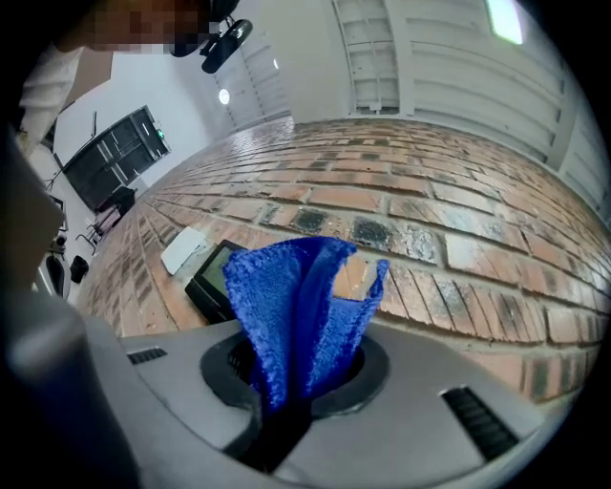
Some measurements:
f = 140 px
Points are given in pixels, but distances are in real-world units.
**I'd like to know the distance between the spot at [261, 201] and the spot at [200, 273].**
about 16.3 cm

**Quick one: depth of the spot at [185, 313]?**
about 13.7 cm

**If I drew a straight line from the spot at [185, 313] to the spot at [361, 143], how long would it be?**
about 53.6 cm

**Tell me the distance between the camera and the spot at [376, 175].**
about 23.2 cm

